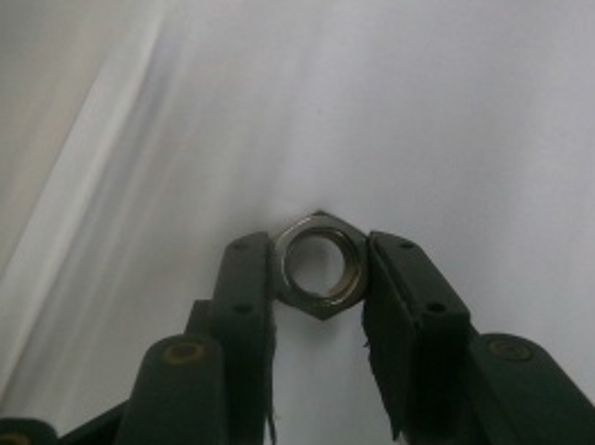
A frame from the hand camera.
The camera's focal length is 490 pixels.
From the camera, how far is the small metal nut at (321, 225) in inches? 3.7 in.
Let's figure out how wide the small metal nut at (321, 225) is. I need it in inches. 0.7 in.
